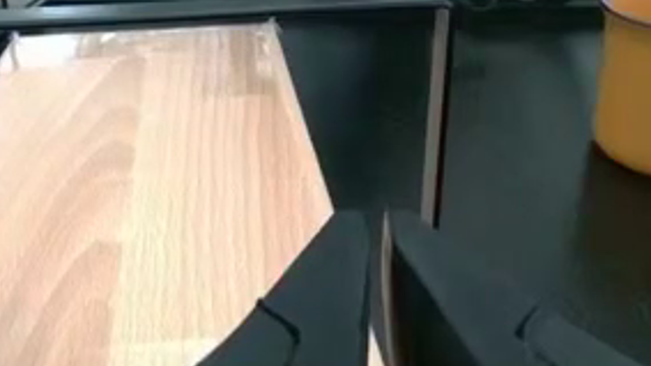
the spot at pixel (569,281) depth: 363 millimetres
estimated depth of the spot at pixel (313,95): 543 millimetres
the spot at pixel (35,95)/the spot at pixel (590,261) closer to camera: the spot at pixel (590,261)
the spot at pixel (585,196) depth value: 427 millimetres
